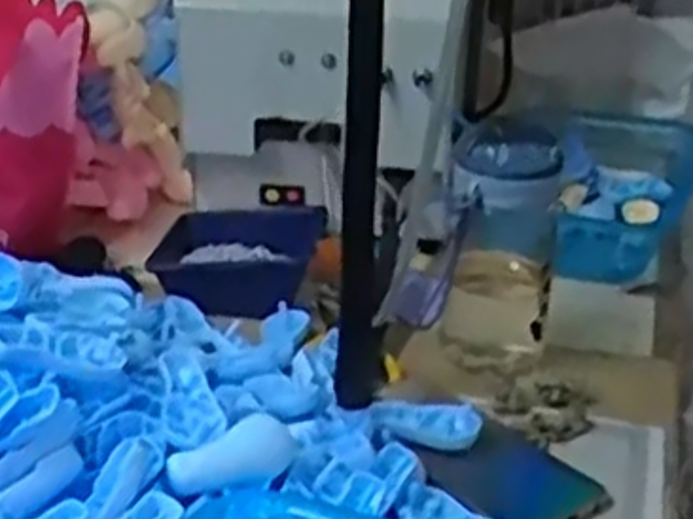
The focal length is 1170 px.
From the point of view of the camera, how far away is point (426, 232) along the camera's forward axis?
3.194ft

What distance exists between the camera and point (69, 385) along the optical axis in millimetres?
596

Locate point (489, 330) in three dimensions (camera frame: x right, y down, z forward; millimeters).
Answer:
(102, 51, 841)

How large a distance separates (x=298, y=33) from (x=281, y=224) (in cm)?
16.5

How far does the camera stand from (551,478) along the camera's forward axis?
27.56 inches

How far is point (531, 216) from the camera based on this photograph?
78.8 cm

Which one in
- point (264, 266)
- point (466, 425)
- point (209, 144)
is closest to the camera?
point (466, 425)

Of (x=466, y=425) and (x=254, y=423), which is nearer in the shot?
(x=254, y=423)

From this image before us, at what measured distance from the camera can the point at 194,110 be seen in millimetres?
971

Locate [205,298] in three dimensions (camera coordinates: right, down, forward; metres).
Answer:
(-0.107, 0.030, 0.885)

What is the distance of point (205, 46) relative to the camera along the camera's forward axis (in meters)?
0.937

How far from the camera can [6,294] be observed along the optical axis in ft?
2.101

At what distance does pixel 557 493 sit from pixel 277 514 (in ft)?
0.650

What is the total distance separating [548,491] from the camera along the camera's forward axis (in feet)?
2.288

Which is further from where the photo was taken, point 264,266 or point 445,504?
point 264,266

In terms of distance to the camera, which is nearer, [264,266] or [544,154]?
[544,154]

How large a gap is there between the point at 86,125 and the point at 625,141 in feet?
1.739

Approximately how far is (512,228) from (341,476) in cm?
24.5

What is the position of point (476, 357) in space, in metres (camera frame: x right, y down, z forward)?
(0.092, 0.069, 0.838)

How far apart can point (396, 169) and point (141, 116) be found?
9.87 inches

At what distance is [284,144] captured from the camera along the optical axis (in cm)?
95.2

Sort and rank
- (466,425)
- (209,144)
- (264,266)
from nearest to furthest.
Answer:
1. (466,425)
2. (264,266)
3. (209,144)

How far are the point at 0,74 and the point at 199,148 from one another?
19.8 cm
